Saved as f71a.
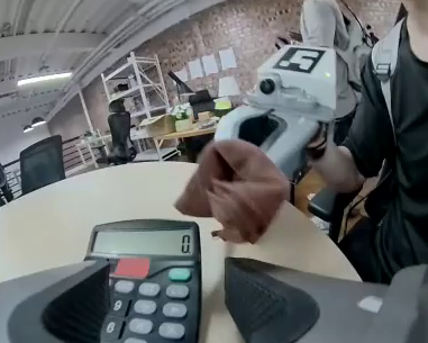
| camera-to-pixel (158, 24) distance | 2.42 m |
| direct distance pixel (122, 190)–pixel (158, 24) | 3.46 m |
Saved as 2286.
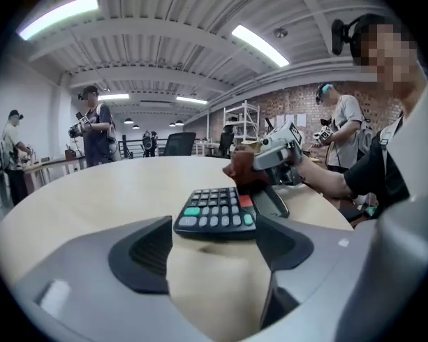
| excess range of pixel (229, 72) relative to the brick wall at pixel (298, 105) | 0.63 m |
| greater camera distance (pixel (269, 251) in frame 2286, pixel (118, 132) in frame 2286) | pixel (118, 132) in frame 2286 |
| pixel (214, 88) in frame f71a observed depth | 2.65 m |
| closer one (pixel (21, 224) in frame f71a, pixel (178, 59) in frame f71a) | pixel (21, 224) in frame f71a |
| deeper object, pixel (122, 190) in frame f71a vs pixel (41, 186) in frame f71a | pixel (41, 186) in frame f71a |
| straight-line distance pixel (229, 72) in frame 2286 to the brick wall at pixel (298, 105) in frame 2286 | 2.25 m |
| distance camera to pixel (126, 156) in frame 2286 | 4.45 m |
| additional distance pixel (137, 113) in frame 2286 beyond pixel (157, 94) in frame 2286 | 1.00 m |
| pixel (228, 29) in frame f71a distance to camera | 2.23 m |
